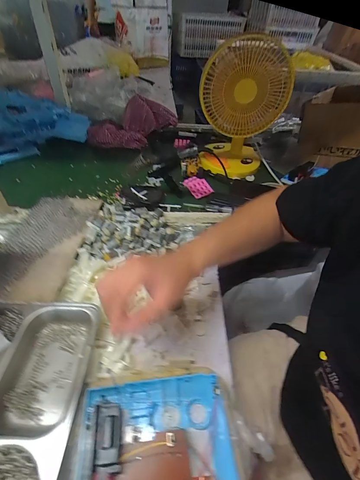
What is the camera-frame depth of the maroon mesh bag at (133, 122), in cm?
88.1
